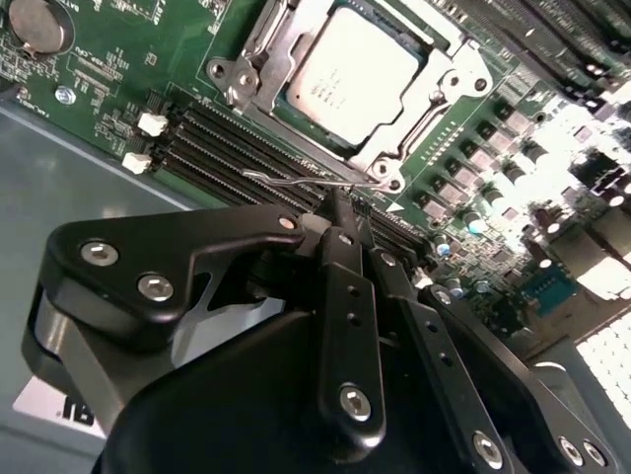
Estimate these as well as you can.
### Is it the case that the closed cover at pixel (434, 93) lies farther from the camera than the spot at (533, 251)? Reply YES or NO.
NO

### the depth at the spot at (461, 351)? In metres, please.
0.104 m

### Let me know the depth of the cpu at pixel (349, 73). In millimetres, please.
154 mm

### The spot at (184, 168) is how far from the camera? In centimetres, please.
18.5 cm

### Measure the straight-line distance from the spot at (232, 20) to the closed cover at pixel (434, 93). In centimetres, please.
8.6 cm

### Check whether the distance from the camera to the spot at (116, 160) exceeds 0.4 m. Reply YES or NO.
NO

